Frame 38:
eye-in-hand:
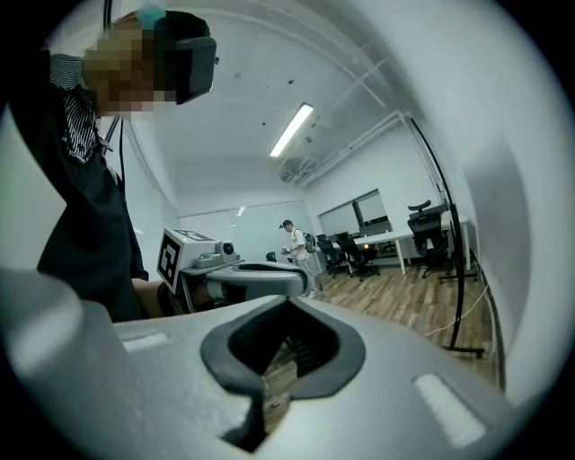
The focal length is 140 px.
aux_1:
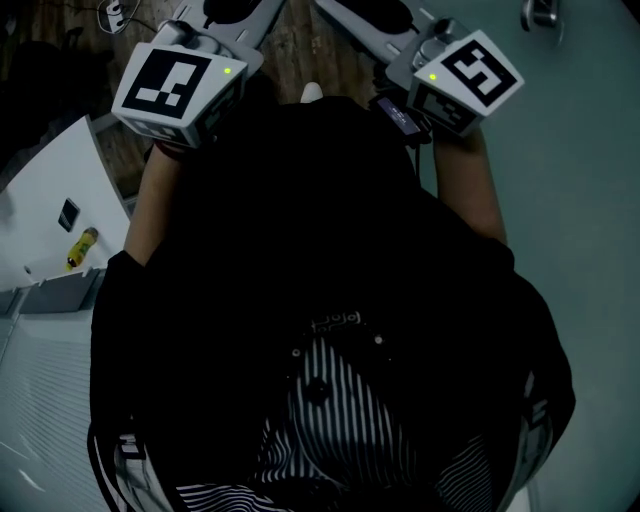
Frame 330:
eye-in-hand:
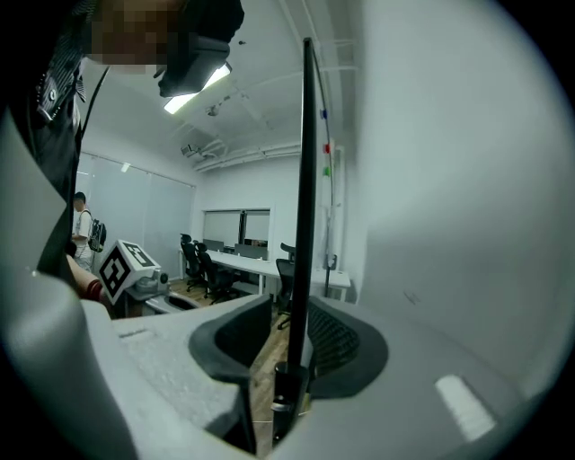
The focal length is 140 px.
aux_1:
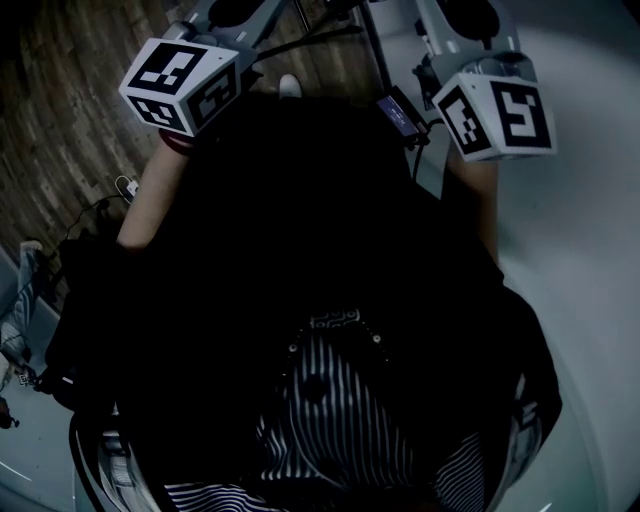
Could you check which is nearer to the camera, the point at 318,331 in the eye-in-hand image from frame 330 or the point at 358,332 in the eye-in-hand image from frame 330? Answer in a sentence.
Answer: Between the point at 318,331 in the eye-in-hand image from frame 330 and the point at 358,332 in the eye-in-hand image from frame 330, the one closer to the camera is the point at 358,332 in the eye-in-hand image from frame 330.
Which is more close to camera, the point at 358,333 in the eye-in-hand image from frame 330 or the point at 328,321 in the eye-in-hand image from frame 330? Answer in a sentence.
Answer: Of the point at 328,321 in the eye-in-hand image from frame 330 and the point at 358,333 in the eye-in-hand image from frame 330, the one nearer the lens is the point at 358,333 in the eye-in-hand image from frame 330.
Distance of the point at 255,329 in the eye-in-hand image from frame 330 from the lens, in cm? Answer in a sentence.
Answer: The estimated depth of the point at 255,329 in the eye-in-hand image from frame 330 from the camera is 8.0 cm.
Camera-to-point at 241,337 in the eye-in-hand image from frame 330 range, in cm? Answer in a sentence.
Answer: The point at 241,337 in the eye-in-hand image from frame 330 lies at roughly 6.7 cm from the camera.
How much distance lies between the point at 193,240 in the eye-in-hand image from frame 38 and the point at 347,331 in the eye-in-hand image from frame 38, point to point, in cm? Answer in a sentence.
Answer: Taking depth into account, the point at 193,240 in the eye-in-hand image from frame 38 and the point at 347,331 in the eye-in-hand image from frame 38 are 19.2 cm apart.
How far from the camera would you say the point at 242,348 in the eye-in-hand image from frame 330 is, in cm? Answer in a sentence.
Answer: The point at 242,348 in the eye-in-hand image from frame 330 appears at a camera distance of 6.7 cm.
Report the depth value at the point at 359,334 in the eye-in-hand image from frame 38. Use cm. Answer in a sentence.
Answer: From the lens, the point at 359,334 in the eye-in-hand image from frame 38 is about 5.6 cm away.
